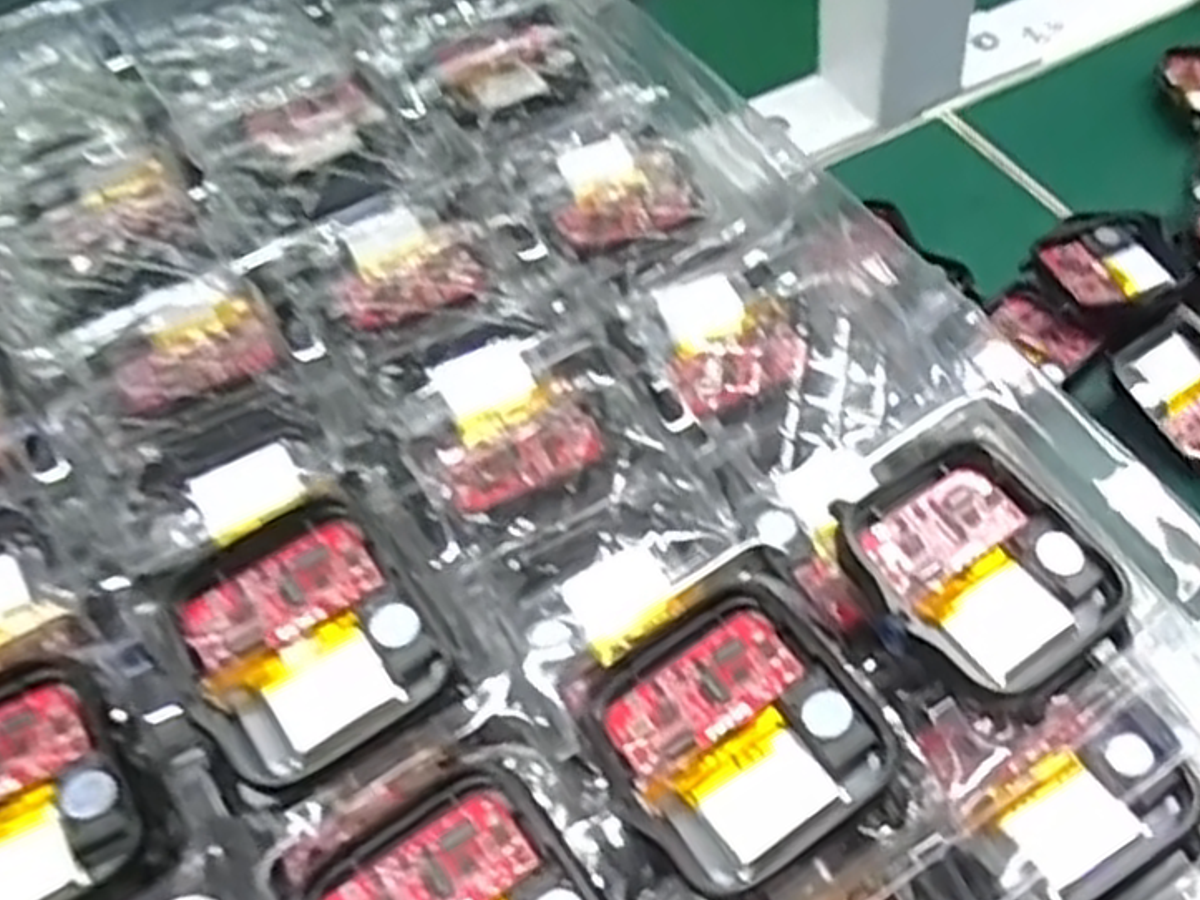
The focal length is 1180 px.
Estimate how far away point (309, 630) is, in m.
0.187
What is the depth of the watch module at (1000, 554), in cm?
19.7
